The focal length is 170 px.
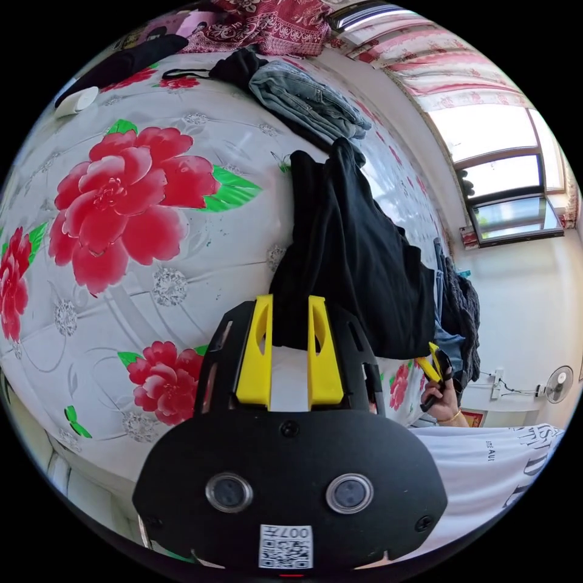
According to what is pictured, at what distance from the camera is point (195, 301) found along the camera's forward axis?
0.474ft

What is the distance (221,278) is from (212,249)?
0.03m

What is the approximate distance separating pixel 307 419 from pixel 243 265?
0.16m

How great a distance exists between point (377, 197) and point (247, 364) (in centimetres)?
52.1

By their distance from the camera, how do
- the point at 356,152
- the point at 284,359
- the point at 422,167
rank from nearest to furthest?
the point at 284,359, the point at 356,152, the point at 422,167

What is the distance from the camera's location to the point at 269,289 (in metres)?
0.19

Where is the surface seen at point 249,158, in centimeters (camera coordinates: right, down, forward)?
(-6.0, -18.9, 18.4)

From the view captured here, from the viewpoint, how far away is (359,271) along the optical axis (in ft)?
0.79

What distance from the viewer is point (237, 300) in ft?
0.55

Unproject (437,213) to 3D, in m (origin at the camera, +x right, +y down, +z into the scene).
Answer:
(1.625, -0.933, 1.369)

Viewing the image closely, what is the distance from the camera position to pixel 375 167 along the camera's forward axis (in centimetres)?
45.0

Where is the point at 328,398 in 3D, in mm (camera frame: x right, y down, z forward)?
(14, 41, 61)

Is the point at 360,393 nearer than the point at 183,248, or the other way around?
the point at 360,393

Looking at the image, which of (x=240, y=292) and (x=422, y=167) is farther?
(x=422, y=167)

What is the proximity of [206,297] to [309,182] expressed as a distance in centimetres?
20.1

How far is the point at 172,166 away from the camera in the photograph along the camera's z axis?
12.7 centimetres

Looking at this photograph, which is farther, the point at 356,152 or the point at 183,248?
the point at 356,152

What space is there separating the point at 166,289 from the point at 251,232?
10.8cm

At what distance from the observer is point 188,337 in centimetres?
13.8

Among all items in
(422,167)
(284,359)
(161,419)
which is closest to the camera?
(161,419)

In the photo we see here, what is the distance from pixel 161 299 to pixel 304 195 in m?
0.21

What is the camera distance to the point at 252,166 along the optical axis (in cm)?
18.6

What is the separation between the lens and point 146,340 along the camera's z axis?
0.377 ft
